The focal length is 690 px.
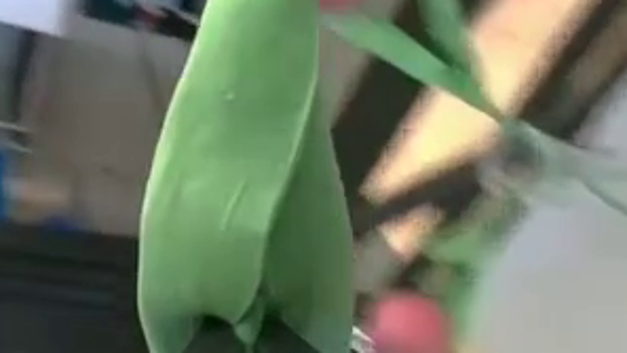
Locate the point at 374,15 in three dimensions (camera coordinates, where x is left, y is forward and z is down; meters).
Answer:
(-0.030, 0.377, -0.083)

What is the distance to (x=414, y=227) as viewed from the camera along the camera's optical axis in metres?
0.690

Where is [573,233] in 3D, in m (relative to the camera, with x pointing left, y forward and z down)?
(-0.190, 0.553, 0.044)

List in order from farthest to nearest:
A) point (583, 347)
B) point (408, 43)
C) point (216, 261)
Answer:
1. point (583, 347)
2. point (408, 43)
3. point (216, 261)

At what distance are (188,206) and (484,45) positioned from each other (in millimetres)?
611

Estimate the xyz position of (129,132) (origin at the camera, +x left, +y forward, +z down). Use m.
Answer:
(1.263, 4.586, -0.308)

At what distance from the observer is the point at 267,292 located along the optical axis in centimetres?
10.0

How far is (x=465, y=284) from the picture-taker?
13.67 inches

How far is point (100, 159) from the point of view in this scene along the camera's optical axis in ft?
15.890

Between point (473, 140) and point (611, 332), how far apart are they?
0.217 meters

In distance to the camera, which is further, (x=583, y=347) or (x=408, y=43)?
(x=583, y=347)

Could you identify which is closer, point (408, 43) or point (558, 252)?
point (408, 43)

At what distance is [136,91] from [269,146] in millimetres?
4659

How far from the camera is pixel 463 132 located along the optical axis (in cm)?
68.0

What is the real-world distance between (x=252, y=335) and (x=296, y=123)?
3.1 centimetres

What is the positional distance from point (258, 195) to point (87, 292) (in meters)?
0.423

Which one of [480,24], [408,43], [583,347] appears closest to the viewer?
[408,43]

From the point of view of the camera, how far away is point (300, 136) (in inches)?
3.90

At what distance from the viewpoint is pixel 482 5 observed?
687 mm

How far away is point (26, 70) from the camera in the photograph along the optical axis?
475.1cm

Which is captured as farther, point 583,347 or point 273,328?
point 583,347

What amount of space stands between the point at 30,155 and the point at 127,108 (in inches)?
35.45

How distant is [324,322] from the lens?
4.28 inches
